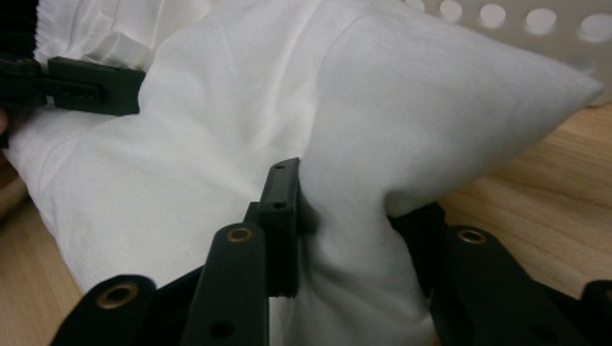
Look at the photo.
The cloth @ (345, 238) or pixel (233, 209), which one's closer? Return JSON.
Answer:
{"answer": "cloth @ (345, 238)"}
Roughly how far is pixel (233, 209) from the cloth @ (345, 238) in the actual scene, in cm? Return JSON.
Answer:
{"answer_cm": 5.0}
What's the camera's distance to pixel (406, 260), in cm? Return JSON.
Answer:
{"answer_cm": 7.5}
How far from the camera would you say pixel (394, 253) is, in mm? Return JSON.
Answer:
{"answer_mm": 74}
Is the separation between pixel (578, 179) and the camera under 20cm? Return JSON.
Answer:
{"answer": true}
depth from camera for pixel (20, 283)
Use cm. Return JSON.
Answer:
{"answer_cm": 18.3}
